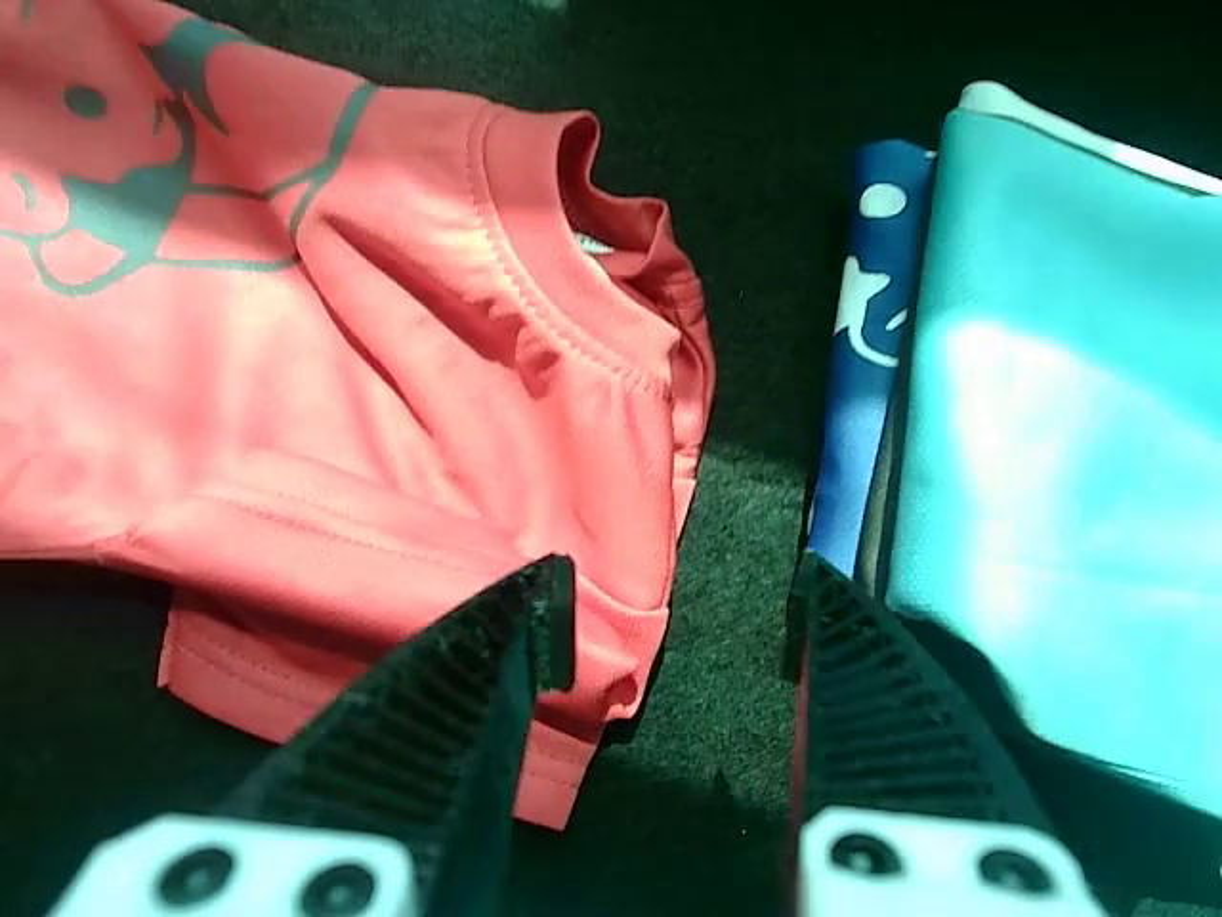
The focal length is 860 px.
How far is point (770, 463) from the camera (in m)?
0.253
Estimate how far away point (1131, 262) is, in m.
0.193
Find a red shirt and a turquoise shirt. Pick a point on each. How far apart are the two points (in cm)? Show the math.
Red shirt: pixel (289, 383), depth ≈ 22.3 cm
Turquoise shirt: pixel (1070, 423), depth ≈ 18.6 cm
Offset across the image ≈ 18.0 cm
Depth offset = 22.3 − 18.6 = 3.7 cm
Total distance = √(offset across the image² + depth offset²) = √(18.0² + 3.7²) = 18.4 cm
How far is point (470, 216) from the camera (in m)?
0.225
